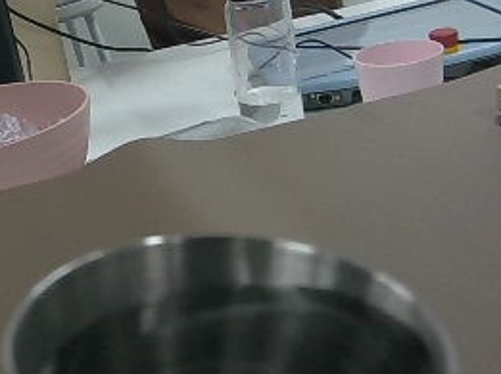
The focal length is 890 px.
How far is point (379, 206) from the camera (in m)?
0.455
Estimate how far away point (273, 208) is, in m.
0.476
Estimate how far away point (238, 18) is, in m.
0.795
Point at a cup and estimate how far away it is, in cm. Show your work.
Pixel: (396, 66)
Opposite edges: (357, 76), (441, 58)
Apparent size = sqrt((441 - 357)^2 + (76 - 58)^2) = 86 px
Actual size ≈ 7.0 cm
Distance from the camera = focal length * actual size / apparent size = 890 * 7.0 / 86 = 72.4 cm
